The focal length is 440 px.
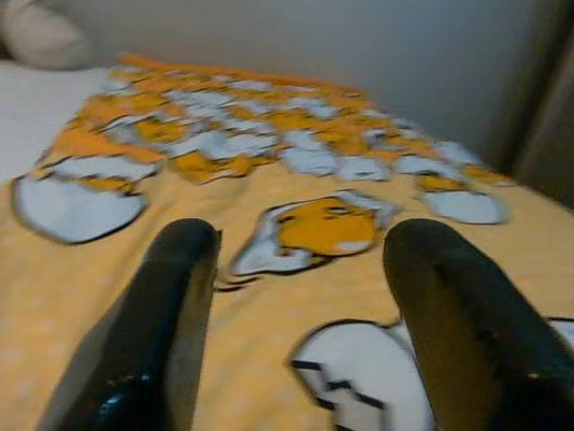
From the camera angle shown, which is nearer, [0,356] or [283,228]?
[0,356]

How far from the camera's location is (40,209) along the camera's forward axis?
41.2 cm

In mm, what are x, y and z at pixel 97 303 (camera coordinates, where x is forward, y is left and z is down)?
(329, 146, 68)

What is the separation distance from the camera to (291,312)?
0.360 m

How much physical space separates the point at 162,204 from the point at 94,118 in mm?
357

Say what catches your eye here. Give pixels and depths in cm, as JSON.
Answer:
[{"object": "blanket", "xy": [290, 173], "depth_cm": 64.2}]

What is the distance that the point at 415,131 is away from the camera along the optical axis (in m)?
1.000

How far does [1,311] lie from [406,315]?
1.016ft

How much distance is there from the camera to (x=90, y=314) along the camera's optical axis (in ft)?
1.048

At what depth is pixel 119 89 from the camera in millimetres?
928

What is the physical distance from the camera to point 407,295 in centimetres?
9.6

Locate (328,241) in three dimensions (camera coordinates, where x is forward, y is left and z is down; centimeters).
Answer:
(47.3, -4.4, 2.8)

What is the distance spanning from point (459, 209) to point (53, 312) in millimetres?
516

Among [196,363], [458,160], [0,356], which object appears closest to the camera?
[196,363]

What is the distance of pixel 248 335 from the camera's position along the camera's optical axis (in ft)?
1.079

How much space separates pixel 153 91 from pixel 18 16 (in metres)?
0.411

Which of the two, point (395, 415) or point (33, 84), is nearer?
point (395, 415)

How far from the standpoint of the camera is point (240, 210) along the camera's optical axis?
0.505 meters
